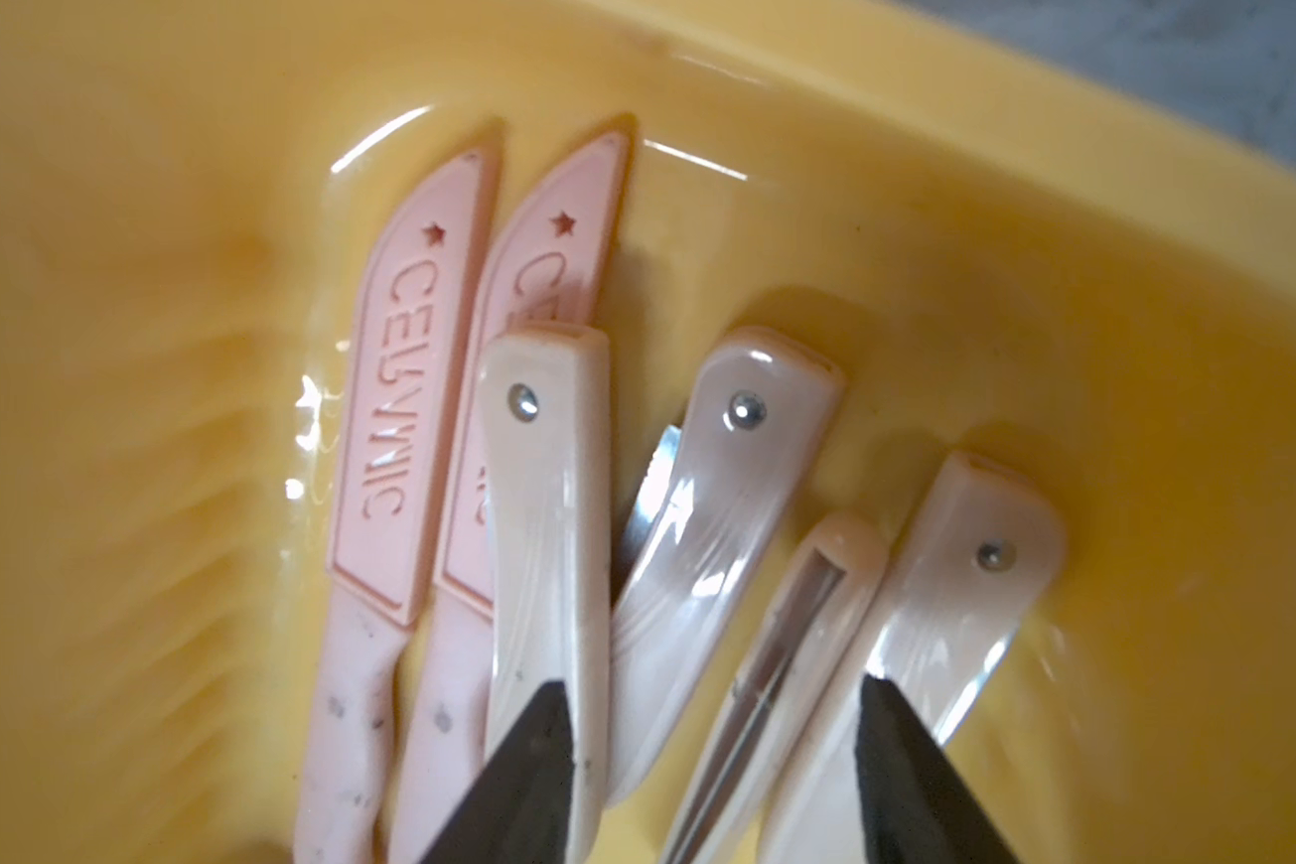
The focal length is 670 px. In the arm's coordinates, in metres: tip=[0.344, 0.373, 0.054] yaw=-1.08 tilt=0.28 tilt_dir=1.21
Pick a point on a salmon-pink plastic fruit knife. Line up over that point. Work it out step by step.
Salmon-pink plastic fruit knife: at (424, 262)
Where the gripper would land: (745, 625)
Gap right in the image ≈ -0.054 m
Gap up in the image ≈ 0.056 m
Image right, in the arm's axes = (cos(yaw), sin(yaw)) = (cos(-1.08), sin(-1.08)) = (0.471, -0.882)
Image up, in the arm's axes = (-sin(yaw), cos(yaw)) = (0.882, 0.471)
Move = gap right × image right + gap up × image up = -0.054 × (0.471, -0.882) + 0.056 × (0.882, 0.471) = (0.024, 0.074) m
Target = tip + move = (0.344, 0.373) + (0.024, 0.074) = (0.368, 0.447) m
Length of the move = √(0.024² + 0.074²) = 0.078 m
Lined up to begin with (within 0.02 m)? 0.078 ≥ 0.02, so no
